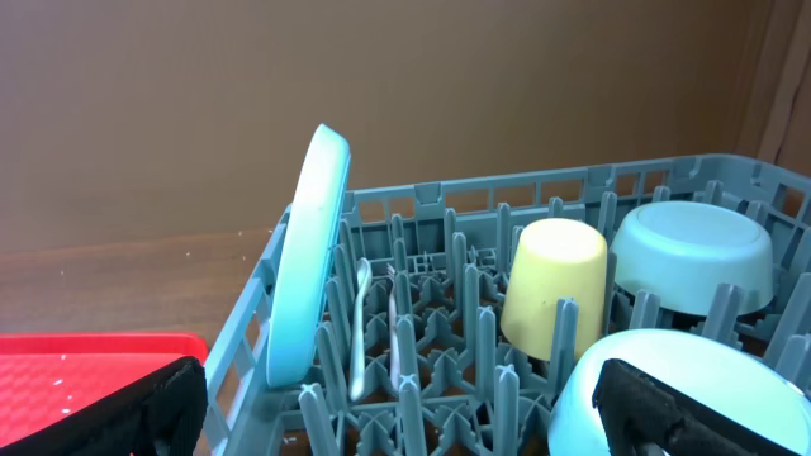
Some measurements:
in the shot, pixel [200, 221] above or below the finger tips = Above.
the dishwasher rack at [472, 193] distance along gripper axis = 36.8 cm.
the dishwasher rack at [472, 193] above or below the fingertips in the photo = Above.
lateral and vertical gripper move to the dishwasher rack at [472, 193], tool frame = Right by 7.7 cm, down by 8.7 cm.
